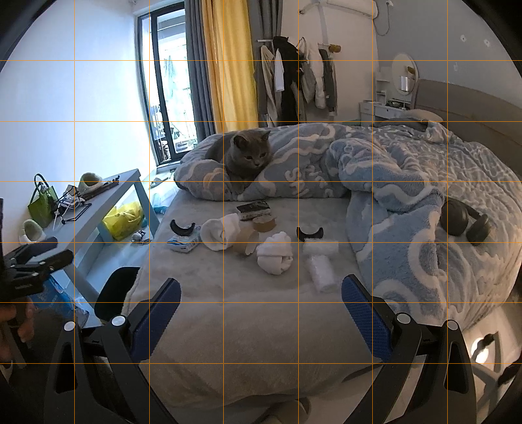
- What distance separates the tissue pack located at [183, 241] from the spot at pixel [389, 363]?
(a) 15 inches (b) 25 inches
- (a)
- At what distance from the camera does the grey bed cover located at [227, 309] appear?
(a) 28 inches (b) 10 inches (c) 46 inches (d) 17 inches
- (b)
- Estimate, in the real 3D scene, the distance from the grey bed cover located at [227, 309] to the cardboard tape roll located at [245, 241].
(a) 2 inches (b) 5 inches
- (b)
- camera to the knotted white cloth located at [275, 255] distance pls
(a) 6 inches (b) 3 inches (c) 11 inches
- (c)
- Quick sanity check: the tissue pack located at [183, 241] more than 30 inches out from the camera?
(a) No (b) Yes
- (a)
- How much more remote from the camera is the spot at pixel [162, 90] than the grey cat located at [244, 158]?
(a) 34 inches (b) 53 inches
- (b)
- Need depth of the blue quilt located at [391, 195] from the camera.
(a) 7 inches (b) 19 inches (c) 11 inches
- (c)
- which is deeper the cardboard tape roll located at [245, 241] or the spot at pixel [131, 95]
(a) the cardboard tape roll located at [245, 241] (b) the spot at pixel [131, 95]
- (b)
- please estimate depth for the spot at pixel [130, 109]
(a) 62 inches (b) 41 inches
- (a)
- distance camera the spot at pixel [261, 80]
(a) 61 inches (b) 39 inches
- (a)
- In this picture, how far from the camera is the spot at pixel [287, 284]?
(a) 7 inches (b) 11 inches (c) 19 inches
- (b)
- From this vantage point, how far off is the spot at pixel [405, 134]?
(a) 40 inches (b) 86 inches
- (a)
